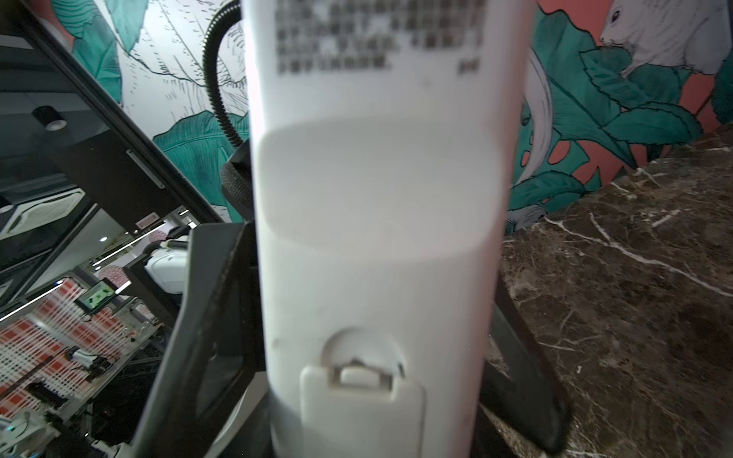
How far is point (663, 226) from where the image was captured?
0.36 m

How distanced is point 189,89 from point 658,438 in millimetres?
826

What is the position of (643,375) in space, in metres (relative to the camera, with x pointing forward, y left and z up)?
(0.263, -0.289, -0.133)

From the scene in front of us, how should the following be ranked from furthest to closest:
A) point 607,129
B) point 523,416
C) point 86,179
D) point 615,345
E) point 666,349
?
1. point 86,179
2. point 607,129
3. point 615,345
4. point 666,349
5. point 523,416

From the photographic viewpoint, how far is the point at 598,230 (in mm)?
420

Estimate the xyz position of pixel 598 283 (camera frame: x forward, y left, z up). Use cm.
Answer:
(35.8, -32.9, -6.0)

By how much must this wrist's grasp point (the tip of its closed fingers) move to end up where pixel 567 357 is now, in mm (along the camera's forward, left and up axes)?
(221, -252, -88)

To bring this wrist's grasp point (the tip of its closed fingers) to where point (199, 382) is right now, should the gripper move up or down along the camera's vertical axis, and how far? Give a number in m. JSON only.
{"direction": "up", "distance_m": 0.016}

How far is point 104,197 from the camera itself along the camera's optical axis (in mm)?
630

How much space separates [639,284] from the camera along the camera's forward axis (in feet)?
1.07

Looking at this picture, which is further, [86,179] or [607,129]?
[86,179]

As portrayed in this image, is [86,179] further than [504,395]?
Yes

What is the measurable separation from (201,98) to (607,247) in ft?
2.55

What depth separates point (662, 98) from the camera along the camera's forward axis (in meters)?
0.47

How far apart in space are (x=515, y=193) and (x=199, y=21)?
70.3 cm

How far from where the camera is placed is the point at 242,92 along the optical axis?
0.52 m

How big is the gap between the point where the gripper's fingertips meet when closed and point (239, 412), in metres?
0.20

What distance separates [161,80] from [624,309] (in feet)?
2.81

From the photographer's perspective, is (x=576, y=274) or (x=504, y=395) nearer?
(x=504, y=395)

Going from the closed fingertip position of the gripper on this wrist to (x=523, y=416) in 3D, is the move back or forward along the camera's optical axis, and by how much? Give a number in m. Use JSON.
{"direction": "back", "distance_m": 0.018}

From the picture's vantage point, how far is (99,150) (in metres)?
0.62

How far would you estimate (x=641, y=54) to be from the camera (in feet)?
1.45

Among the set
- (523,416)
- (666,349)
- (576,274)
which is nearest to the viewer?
(523,416)

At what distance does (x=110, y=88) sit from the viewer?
1.776ft

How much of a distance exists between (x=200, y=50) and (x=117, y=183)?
0.39 m

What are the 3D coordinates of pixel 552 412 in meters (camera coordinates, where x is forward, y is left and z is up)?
(0.067, -0.049, -0.043)

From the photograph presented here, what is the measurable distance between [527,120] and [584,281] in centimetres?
30.1
